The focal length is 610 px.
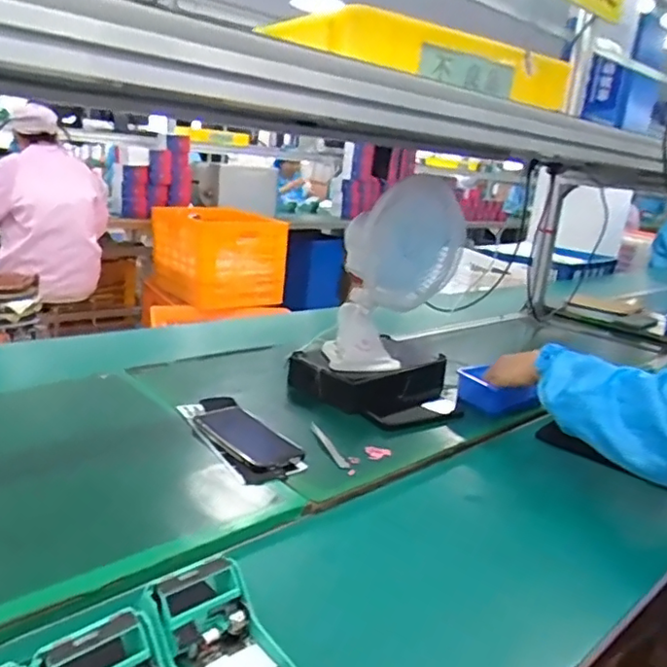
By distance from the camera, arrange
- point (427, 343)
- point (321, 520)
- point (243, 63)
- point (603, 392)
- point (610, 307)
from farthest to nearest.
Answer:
point (610, 307), point (427, 343), point (603, 392), point (321, 520), point (243, 63)

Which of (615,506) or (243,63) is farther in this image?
(615,506)

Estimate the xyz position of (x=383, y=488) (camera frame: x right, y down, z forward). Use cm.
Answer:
(6.3, 19.4, 76.0)

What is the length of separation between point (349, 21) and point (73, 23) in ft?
1.264

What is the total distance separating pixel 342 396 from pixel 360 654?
43.1cm

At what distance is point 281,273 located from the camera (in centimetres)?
290.3

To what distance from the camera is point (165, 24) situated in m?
0.486

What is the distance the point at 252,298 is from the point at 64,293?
83.2cm

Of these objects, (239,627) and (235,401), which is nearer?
(239,627)

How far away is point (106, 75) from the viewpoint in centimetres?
47.7

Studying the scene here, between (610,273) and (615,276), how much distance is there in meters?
0.027

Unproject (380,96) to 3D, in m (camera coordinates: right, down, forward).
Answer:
(0.051, -0.256, 0.656)

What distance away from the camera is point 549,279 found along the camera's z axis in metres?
2.336

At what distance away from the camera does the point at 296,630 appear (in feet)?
1.922

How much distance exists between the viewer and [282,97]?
1.923ft

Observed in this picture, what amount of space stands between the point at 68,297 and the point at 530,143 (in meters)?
2.309

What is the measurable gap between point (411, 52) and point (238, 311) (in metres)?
2.266

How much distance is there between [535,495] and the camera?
804 mm

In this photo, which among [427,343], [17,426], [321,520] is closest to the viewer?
[321,520]

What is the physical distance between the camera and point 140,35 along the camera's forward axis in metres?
0.466

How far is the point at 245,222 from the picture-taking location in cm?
279.6

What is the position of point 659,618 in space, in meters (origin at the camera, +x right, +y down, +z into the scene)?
(0.450, 0.394, 0.837)

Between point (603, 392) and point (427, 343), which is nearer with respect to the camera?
point (603, 392)
